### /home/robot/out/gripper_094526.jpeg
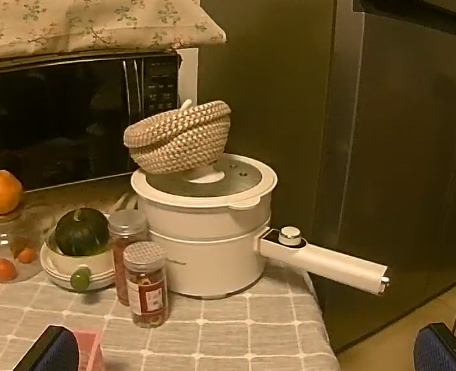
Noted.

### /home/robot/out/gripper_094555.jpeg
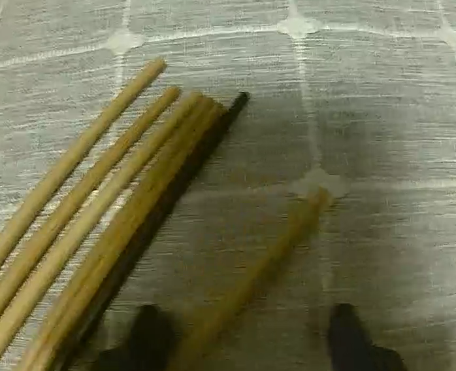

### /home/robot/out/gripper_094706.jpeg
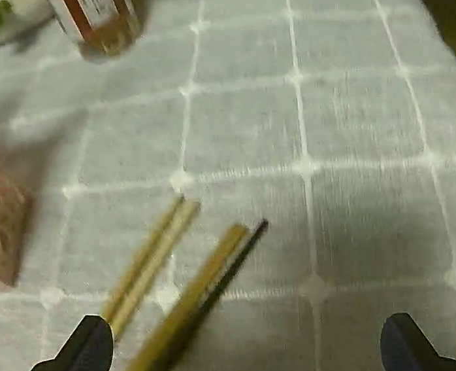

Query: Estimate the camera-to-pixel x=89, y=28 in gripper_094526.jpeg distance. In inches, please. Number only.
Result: 26
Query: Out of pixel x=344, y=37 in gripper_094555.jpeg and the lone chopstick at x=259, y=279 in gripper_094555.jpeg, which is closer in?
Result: lone chopstick at x=259, y=279 in gripper_094555.jpeg
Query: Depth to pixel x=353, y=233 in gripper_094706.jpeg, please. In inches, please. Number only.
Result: 7
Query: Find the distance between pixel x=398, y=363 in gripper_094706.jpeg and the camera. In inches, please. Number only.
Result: 4
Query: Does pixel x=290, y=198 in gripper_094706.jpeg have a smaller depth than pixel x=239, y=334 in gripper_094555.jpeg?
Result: no
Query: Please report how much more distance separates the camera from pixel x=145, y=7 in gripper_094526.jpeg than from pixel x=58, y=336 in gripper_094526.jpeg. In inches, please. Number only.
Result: 24
